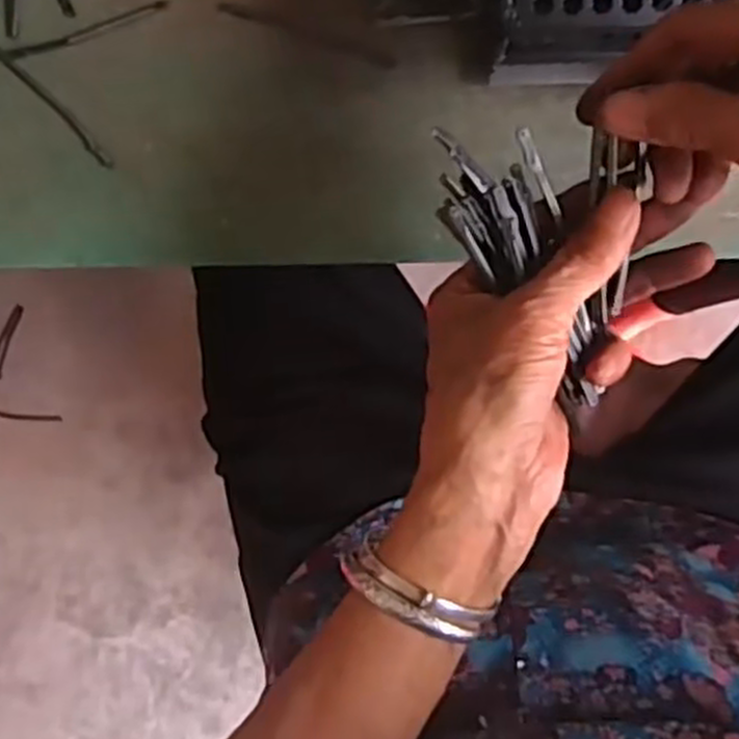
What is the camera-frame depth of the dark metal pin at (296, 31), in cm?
43.8
